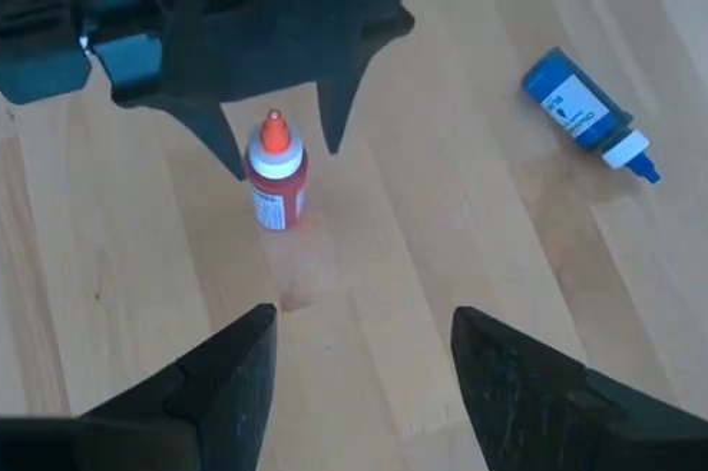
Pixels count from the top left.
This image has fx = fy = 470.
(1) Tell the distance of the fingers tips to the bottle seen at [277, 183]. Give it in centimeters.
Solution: 15.4
